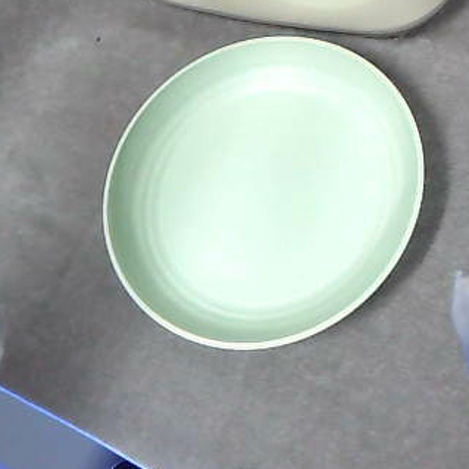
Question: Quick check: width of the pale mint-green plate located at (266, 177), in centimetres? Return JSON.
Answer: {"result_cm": 19.7}

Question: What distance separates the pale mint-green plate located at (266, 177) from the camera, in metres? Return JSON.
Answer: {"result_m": 0.411}

